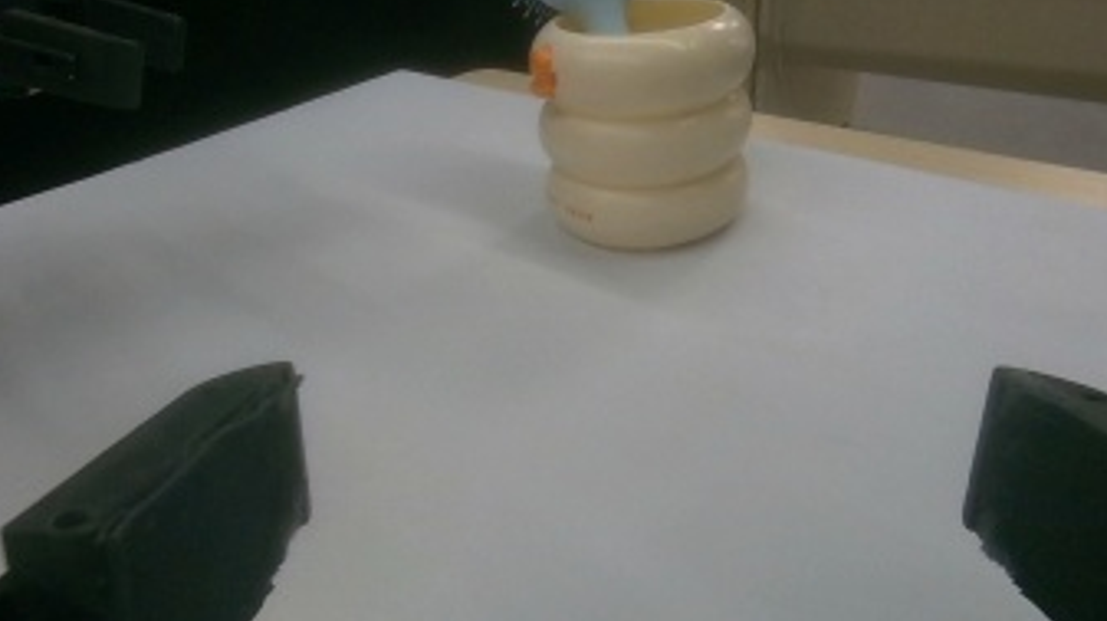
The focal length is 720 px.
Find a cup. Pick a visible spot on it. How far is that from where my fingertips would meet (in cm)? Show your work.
Where the fingertips would meet: at (623, 383), depth ~ 11.2 cm
Cup: at (642, 90), depth ~ 30.0 cm
Forward = object depth - fingertip depth = 30.0 - 11.2 = 18.8 cm
Right of the fingertips ~ 2.3 cm
Down from the fingertips ~ -11.2 cm
Straight-line distance = sqrt(forward**2 + right**2 + down**2) = sqrt(18.8**2 + 2.3**2 + (-11.2)**2) = 22.0 cm
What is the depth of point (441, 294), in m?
0.335
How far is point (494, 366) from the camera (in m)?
0.286
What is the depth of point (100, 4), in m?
0.318
